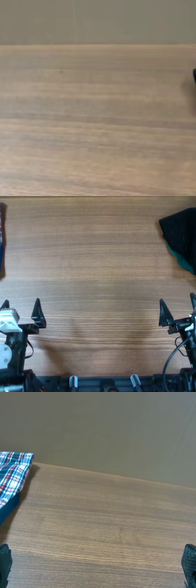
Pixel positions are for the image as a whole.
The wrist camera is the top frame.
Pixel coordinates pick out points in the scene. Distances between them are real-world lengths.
| est. distance the spot at pixel (13, 105) to the spot at pixel (179, 138) | 0.23m |
| the spot at pixel (93, 22) → the spot at pixel (180, 148) length | 0.31m |
| range to the spot at pixel (180, 148) | 0.39m |
| sensor-to-spot at pixel (46, 114) distance | 0.48m |
| the spot at pixel (180, 135) vs the spot at pixel (93, 22) nearer camera | the spot at pixel (180, 135) |
